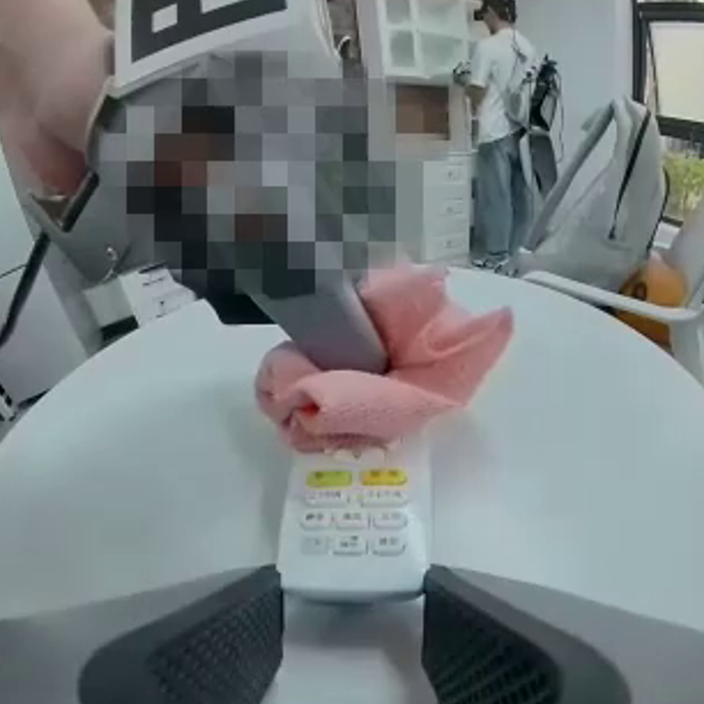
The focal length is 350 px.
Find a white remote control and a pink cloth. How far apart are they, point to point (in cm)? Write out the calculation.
White remote control: at (357, 511), depth ~ 11.2 cm
Pink cloth: at (440, 348), depth ~ 14.6 cm
Offset in the image plane ~ 6.9 cm
Depth offset = 14.6 - 11.2 = 3.4 cm
Distance = sqrt(offset in the image plane**2 + depth offset**2) = sqrt(6.9**2 + 3.4**2) = 7.7 cm
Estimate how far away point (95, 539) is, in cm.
13.9
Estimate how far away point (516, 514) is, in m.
0.130
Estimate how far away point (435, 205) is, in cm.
205.5
